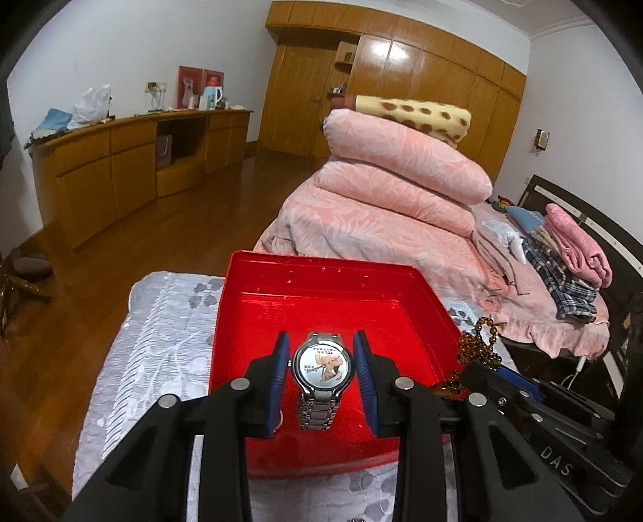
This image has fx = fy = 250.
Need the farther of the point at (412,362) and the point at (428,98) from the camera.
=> the point at (428,98)
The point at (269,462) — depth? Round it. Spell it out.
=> sixteen centimetres
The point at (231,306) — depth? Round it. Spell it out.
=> twenty-five centimetres
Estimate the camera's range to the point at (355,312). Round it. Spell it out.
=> thirty-three centimetres
